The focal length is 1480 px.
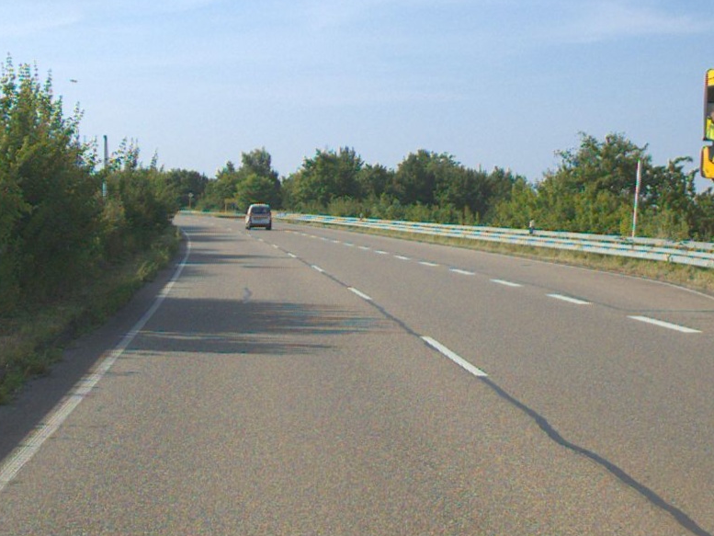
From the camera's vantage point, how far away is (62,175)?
2177cm

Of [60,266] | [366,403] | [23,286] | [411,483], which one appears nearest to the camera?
[411,483]

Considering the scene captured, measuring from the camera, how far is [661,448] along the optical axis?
9.80 m

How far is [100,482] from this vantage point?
27.3 ft

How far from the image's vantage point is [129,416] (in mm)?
10960

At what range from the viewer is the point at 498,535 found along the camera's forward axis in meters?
7.09

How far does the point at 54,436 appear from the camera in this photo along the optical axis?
10.1 meters

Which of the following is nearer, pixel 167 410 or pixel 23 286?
pixel 167 410

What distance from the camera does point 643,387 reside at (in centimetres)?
1316

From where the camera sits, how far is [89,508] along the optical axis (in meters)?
7.66

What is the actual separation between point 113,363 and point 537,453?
6.37m

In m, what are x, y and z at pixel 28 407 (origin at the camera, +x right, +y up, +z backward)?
(-2.57, -1.04, -11.55)

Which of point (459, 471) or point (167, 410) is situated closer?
point (459, 471)

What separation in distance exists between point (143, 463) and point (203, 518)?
170cm

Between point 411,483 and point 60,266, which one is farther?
point 60,266

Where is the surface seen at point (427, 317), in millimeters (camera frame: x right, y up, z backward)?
(996, -669, -21269)

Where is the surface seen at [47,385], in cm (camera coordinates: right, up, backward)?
(-272, -99, -1294)

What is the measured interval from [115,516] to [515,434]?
3738 millimetres

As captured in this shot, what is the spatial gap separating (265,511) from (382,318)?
13.4 metres

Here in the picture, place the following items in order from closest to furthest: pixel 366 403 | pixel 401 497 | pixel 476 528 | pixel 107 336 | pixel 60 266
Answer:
pixel 476 528, pixel 401 497, pixel 366 403, pixel 107 336, pixel 60 266

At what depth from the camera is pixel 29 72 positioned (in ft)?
74.2

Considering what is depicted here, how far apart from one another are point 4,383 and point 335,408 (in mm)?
2738

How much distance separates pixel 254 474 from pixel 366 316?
12.7 metres
